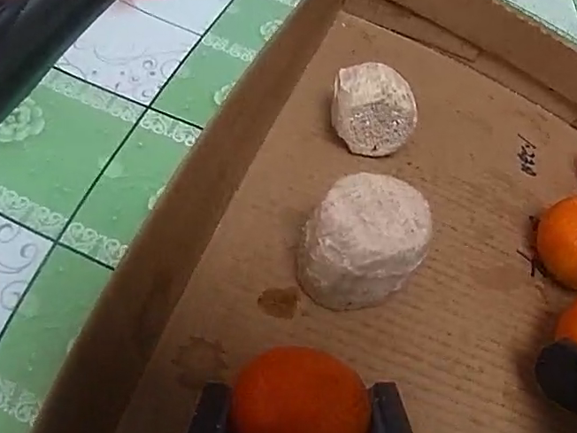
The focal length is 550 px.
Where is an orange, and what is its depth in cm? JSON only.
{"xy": [302, 415], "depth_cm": 10.0}
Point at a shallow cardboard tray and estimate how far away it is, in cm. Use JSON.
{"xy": [483, 21], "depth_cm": 21.3}
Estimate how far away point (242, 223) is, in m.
0.159
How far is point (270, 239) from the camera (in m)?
0.158
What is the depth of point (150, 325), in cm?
12.6
